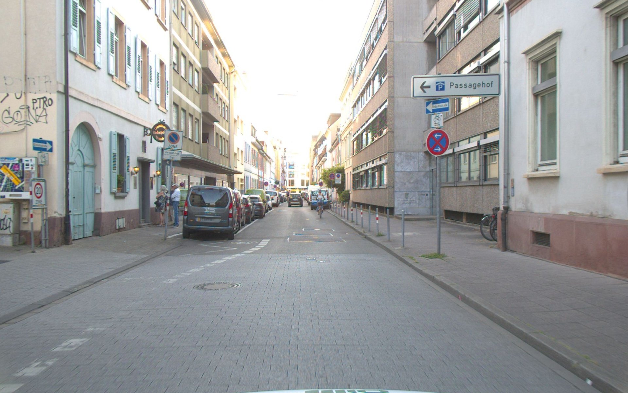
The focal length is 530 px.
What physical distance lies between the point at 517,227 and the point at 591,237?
313cm

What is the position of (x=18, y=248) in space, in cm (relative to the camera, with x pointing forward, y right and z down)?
(1323, -753, 131)

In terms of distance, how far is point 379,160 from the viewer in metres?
34.2

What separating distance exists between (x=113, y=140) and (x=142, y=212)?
4.08 m

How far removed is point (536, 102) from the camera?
11.8 metres

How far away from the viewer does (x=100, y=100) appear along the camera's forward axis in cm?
1683

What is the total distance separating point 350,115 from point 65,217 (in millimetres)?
42552

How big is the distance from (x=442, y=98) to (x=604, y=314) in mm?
8787

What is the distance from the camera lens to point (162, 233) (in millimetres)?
19151

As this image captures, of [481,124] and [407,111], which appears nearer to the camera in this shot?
[481,124]

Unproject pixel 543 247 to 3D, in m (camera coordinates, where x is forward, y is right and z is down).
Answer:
(11.19, 4.74, 1.09)

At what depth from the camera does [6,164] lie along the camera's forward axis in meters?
13.5

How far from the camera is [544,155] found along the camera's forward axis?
11754 millimetres

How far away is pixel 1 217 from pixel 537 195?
1300 cm

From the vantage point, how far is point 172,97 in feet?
85.5

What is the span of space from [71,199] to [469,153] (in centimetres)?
1533

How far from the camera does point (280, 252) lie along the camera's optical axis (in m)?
14.1

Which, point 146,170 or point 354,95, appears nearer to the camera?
point 146,170

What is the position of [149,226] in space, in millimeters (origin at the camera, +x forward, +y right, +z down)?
(21815, -6996, 1318)

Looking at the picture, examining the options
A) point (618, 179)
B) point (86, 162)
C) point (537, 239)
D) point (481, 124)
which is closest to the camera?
point (618, 179)

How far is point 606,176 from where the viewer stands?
8914 mm

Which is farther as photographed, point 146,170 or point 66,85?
point 146,170

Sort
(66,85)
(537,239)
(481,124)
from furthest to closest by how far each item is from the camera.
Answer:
(481,124) → (66,85) → (537,239)
